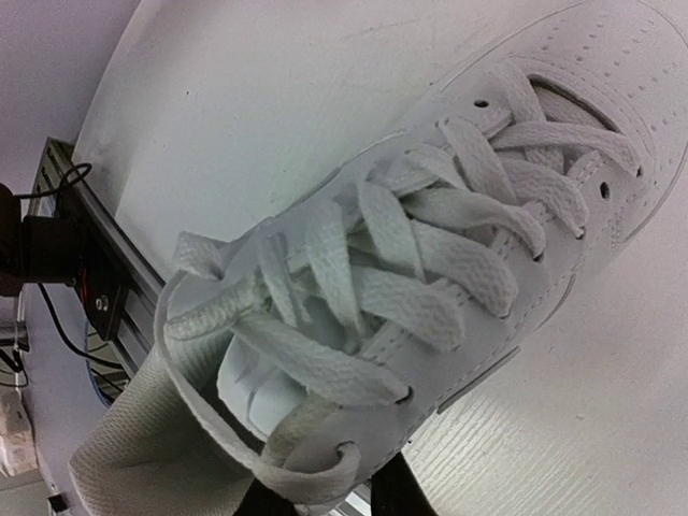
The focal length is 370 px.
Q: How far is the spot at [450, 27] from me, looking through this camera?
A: Looks like 161 mm.
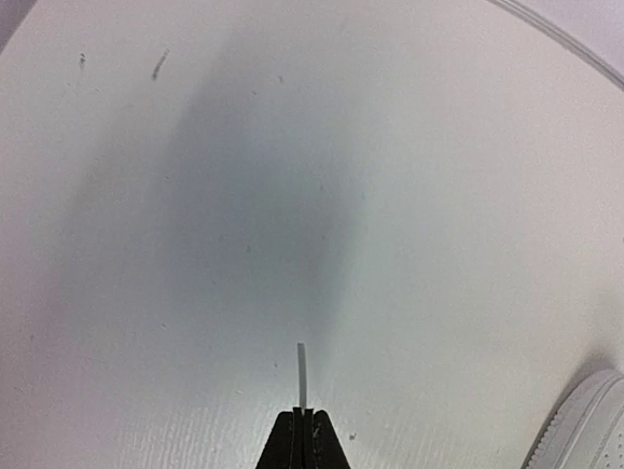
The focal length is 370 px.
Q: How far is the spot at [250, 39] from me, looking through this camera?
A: Looks like 224 mm.
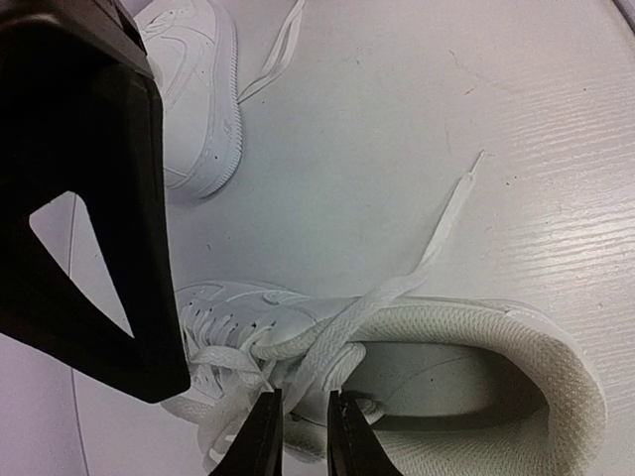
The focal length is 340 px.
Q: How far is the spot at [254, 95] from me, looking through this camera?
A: Looks like 287 mm.
